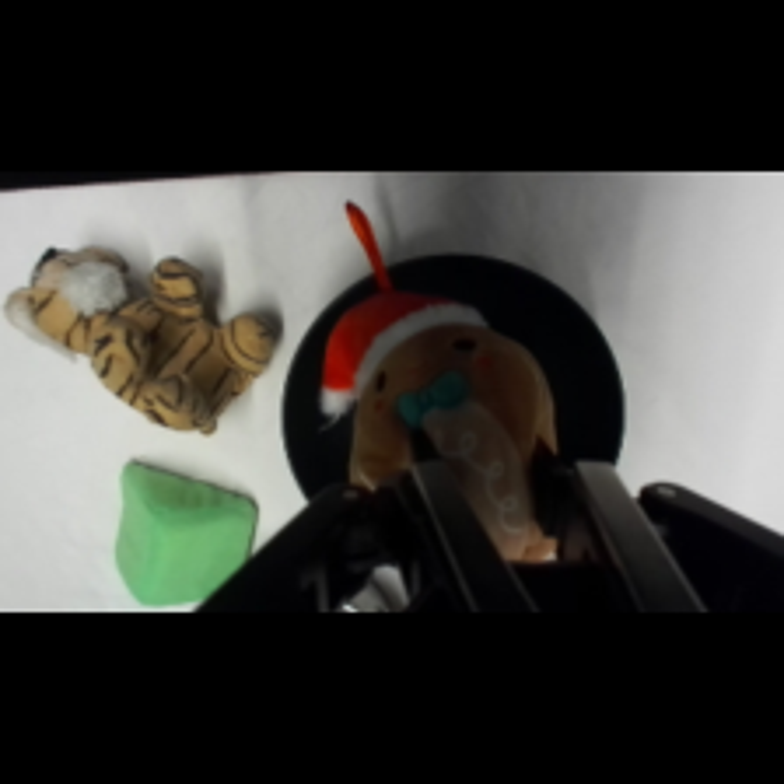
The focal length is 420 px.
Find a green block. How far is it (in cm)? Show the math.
Pixel: (180, 526)
Edge pixels: (120, 530), (253, 539)
Size in pixels = sqrt((253 - 120)^2 + (539 - 530)^2) = 133 px
Actual size: about 8.8 cm
Distance from the camera = focal length * actual size / size in pixels = 420 * 8.8 / 133 = 27.8 cm
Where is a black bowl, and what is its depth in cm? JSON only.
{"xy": [586, 341], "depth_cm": 20.9}
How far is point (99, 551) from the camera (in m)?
0.33
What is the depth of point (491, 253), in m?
0.25
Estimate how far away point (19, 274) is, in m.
0.28
